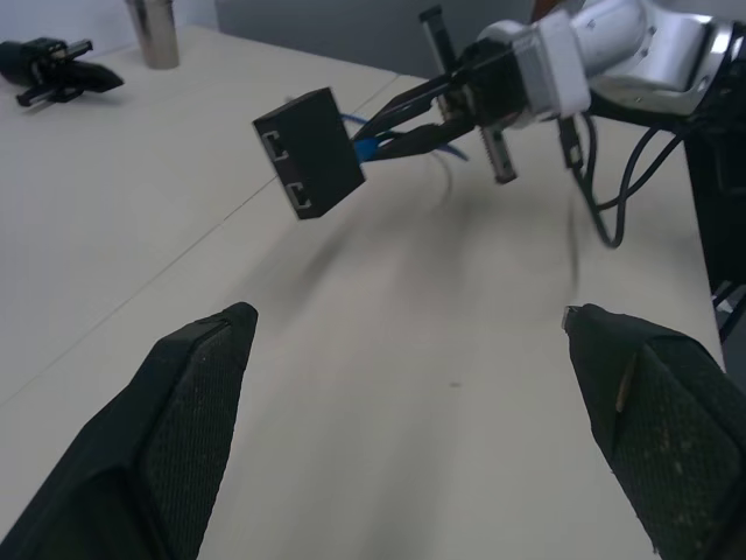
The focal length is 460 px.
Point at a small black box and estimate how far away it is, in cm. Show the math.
Pixel: (304, 137)
Endpoints: (290, 103), (336, 203)
Size in the image = √((336 − 290)² + (203 − 103)²) = 110 px
True size ≈ 6.5 cm
Distance from the camera = focal length × true size / size in the image = 460 × 6.5 / 110 = 27.2 cm
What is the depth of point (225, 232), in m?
0.379
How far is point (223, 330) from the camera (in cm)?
8.6
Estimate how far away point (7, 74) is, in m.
0.502
